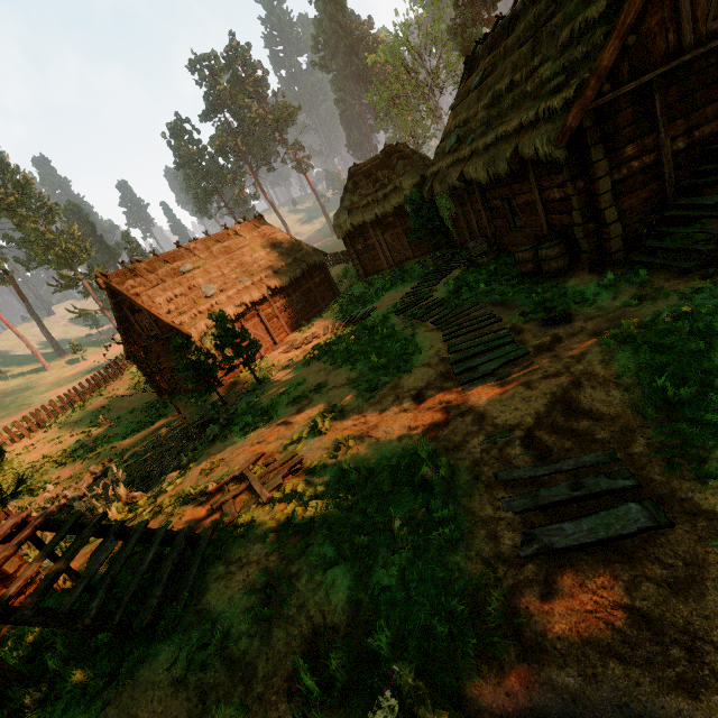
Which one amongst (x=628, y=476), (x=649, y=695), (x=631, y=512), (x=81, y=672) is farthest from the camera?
(x=81, y=672)

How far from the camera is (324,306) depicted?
2659cm

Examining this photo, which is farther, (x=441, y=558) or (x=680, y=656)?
(x=441, y=558)

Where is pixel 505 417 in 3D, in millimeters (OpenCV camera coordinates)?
(2326, 936, 5703)

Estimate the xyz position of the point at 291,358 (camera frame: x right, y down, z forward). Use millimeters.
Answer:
(-3226, -27, 17062)

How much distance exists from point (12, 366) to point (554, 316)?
87278 millimetres

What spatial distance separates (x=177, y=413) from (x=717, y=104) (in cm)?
2358

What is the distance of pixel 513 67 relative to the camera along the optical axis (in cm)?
1195

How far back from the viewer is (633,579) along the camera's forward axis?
3203 mm

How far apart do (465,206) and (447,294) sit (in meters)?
5.99

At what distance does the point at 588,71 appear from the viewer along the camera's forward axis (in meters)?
7.89

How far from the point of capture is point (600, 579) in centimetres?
331

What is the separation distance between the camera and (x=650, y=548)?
11.0 feet

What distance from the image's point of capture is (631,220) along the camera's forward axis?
9.06m

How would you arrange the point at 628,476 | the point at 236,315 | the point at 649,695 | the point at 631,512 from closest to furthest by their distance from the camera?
the point at 649,695 < the point at 631,512 < the point at 628,476 < the point at 236,315

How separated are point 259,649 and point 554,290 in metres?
9.74

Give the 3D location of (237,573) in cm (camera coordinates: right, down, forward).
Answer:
(-180, 318, 531)

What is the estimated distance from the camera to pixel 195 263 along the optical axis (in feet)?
72.3

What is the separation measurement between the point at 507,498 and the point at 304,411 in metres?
6.35

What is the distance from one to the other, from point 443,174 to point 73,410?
28584 mm

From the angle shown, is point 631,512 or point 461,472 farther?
point 461,472

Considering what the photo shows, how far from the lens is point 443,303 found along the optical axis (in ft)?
40.5

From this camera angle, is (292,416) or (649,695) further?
(292,416)
